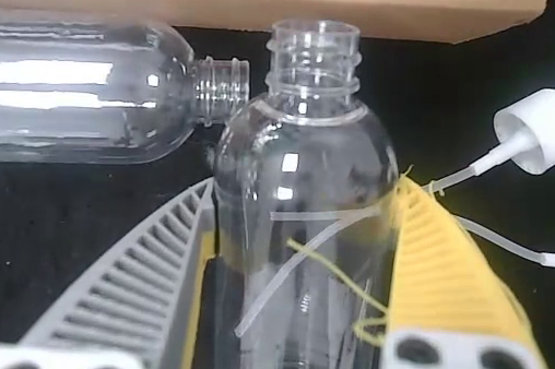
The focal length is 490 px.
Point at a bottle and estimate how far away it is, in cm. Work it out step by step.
Position in the image: (306, 157)
Edges: (217, 206), (389, 207)
Apparent size = sqrt((389 - 217)^2 + (207 - 206)^2) = 172 px
Actual size ≈ 3.9 cm
Depth = focal length * actual size / apparent size = 490 * 3.9 / 172 = 11.1 cm
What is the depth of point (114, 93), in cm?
14.3
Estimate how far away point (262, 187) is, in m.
0.105
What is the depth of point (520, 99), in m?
0.177
